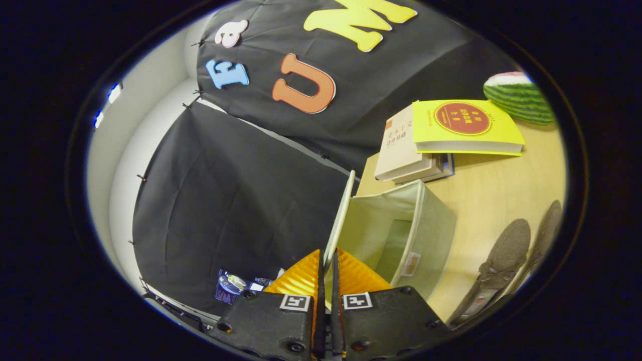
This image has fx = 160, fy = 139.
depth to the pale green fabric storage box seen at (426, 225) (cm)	19.1
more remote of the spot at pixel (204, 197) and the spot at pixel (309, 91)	spot at pixel (204, 197)
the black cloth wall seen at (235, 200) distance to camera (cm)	89.4
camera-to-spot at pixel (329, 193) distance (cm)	101.5
